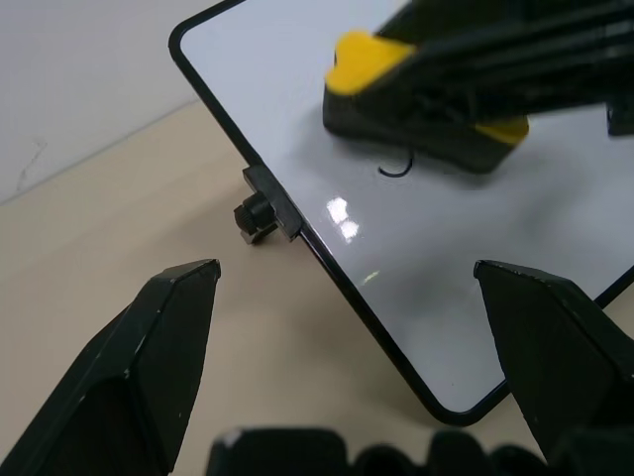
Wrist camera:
nearer the camera? the eraser at (426,100) or the knob at (256,213) eraser
How far is the eraser at (426,100) from the knob at (256,213) (inches)? Round it. Digits only. 3
Give me the range from the camera to the spot at pixel (314,439). In inches, please. Round it. Digits only. 2
Let me know whether the spot at pixel (264,330) is farther from the camera than 15 in. True or false? False.
What is the depth value of the spot at pixel (312,122) (inches)? Round it. Digits only. 6
In three-dimensional space, how far apart are the spot at pixel (170,309) and the spot at pixel (264,330) (inches)? Round it. Digits only. 5
I'd like the distance from the camera to the spot at pixel (353,408). In inches, please. Round it. Digits only. 6
Which object lies further away from the lens, the spot at pixel (492,88) or the spot at pixel (170,309)? spot at pixel (492,88)
